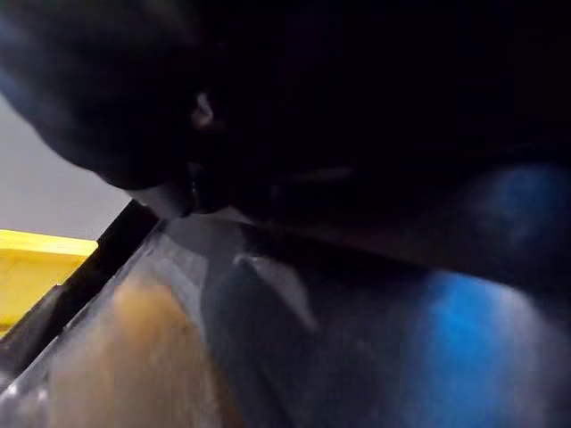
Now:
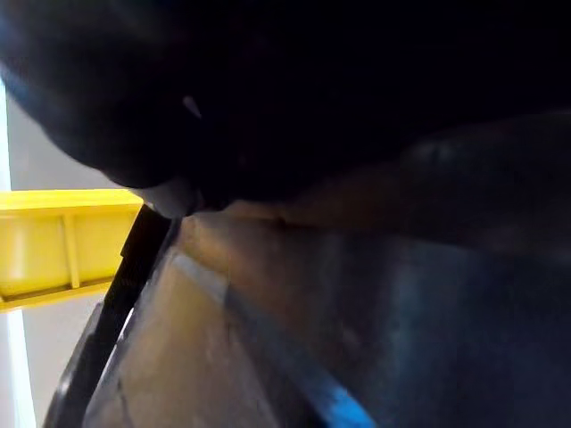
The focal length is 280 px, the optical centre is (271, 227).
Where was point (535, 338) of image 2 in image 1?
on the gripper
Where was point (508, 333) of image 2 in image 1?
on the gripper
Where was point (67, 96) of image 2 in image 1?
on the gripper
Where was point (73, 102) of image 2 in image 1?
on the gripper
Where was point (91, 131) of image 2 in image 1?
on the gripper
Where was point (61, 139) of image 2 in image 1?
on the gripper
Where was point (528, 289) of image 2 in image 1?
on the gripper
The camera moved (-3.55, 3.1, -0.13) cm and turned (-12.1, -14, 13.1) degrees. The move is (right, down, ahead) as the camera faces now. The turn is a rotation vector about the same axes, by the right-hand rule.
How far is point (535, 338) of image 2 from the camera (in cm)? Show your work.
Match in image 1: it moves with the camera, so can't triangulate
Estimated depth ≈ 6.0 cm
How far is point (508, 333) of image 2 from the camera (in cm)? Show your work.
Match in image 1: it moves with the camera, so can't triangulate
Estimated depth ≈ 6.4 cm
